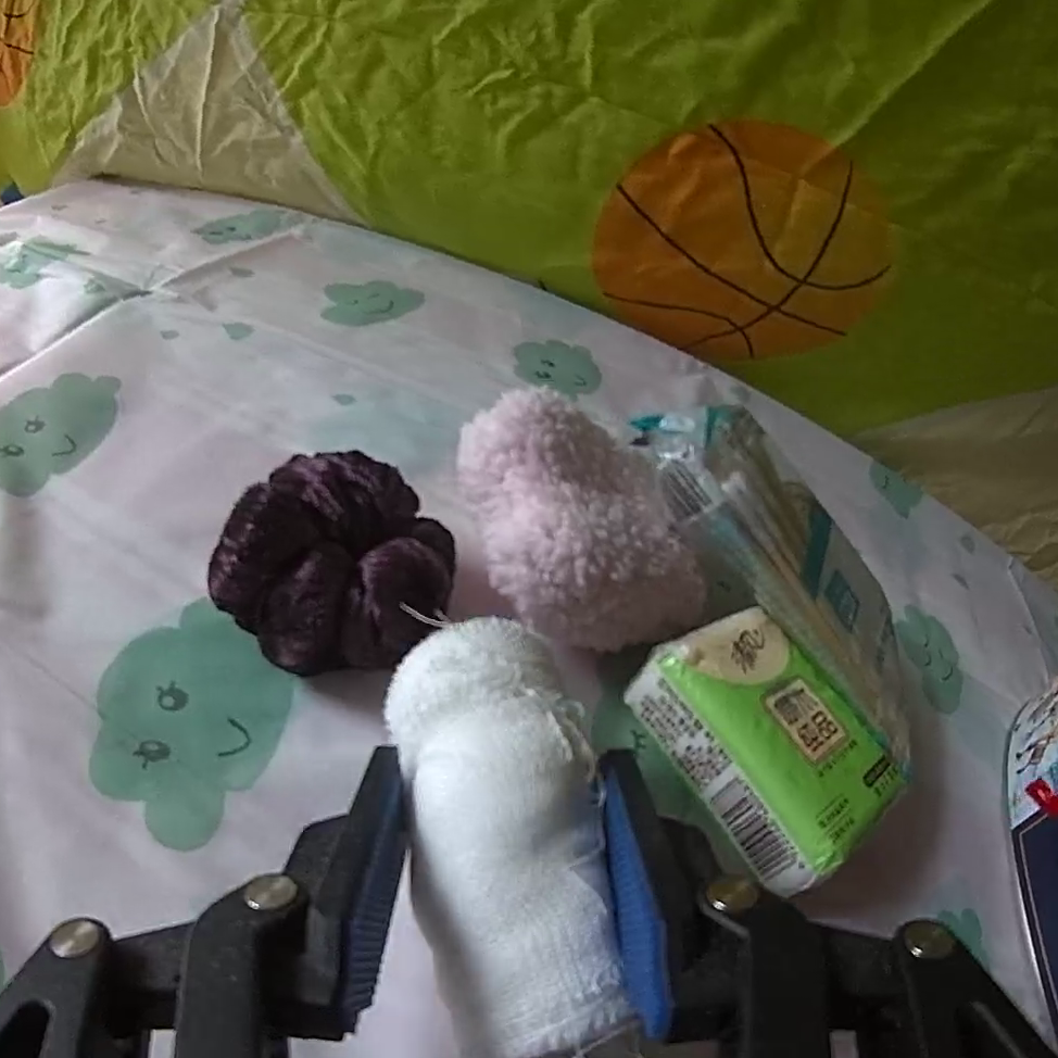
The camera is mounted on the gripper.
To fit around the white towel @ 511,895, the fingers should spread 0.031 m.
Comparing the green tissue packet @ 746,714 with the white towel @ 511,895, the object at greater depth is the green tissue packet.
